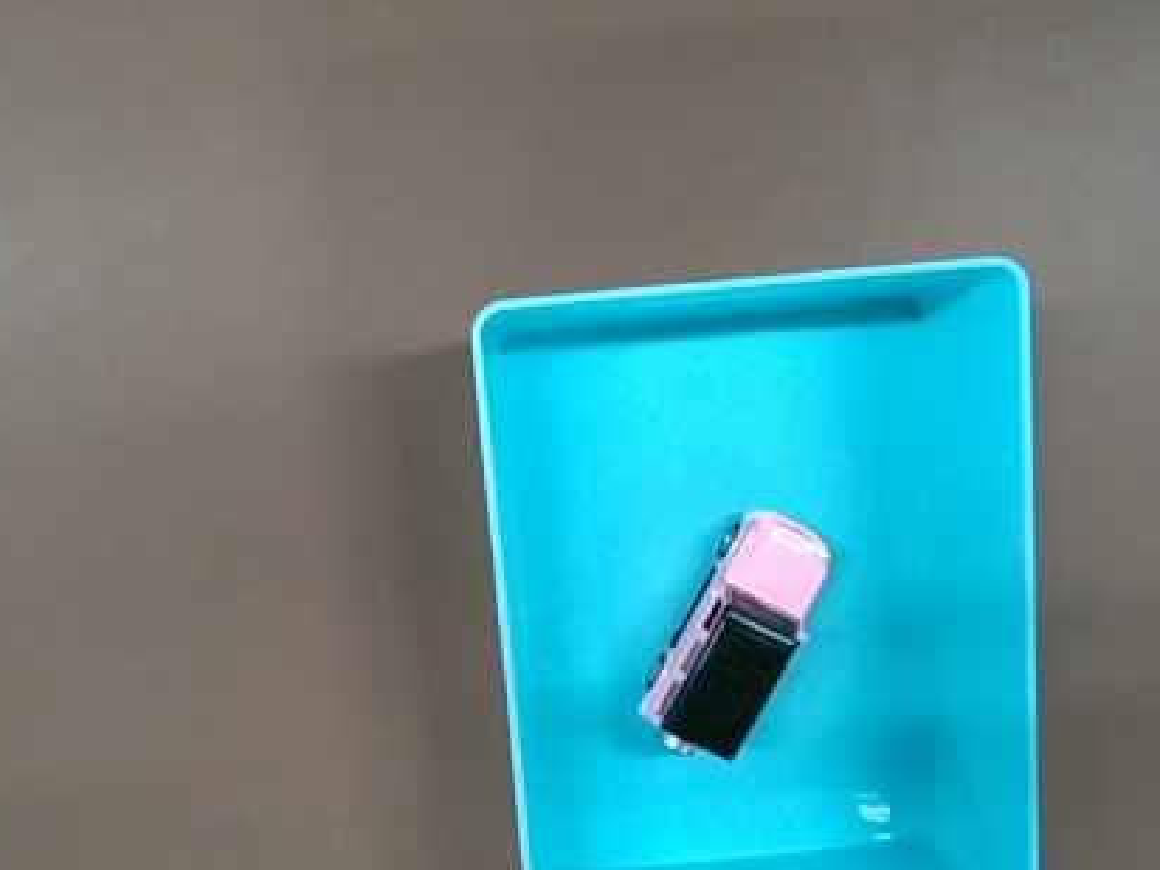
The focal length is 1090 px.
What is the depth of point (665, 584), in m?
0.588
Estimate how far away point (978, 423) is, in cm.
51.4
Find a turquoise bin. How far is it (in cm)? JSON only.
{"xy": [854, 401], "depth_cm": 57.4}
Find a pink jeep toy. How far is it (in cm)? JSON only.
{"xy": [710, 688], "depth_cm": 54.6}
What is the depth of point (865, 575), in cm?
58.8
